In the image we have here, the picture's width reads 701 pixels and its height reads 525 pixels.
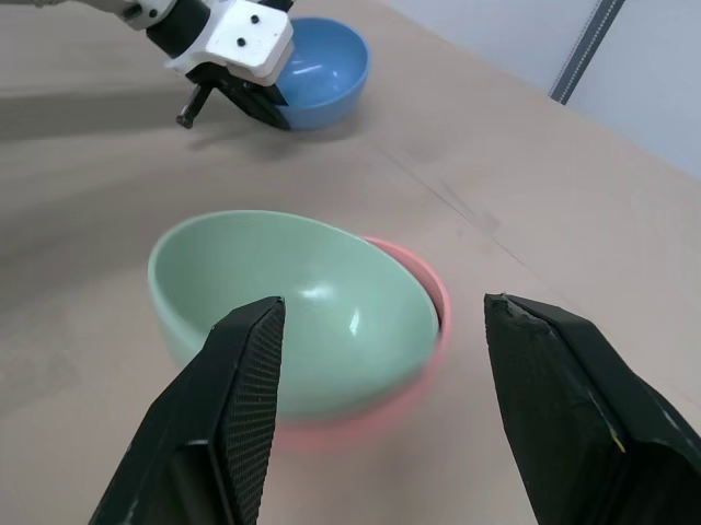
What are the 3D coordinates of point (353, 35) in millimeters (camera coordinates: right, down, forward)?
(8, -220, 416)

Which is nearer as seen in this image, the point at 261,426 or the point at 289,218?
the point at 261,426

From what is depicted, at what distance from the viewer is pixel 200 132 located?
41.9 centimetres

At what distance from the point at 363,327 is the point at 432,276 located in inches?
2.94

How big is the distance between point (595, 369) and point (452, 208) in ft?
1.162

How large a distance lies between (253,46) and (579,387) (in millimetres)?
315

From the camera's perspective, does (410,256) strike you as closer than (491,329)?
No

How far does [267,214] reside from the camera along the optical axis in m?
0.244

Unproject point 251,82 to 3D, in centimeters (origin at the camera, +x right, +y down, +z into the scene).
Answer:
(-7.6, -14.6, 34.9)

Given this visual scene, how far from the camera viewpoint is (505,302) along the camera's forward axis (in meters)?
0.092

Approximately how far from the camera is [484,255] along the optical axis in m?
0.369

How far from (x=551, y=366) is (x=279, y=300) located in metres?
0.056

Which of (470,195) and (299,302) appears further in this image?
(470,195)

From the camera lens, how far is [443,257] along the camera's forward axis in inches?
13.99

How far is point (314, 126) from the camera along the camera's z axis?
41.2 centimetres

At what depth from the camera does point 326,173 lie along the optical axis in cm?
40.8

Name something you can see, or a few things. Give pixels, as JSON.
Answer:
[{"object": "pink bowl", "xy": [433, 293]}]

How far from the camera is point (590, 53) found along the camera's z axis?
0.729 metres
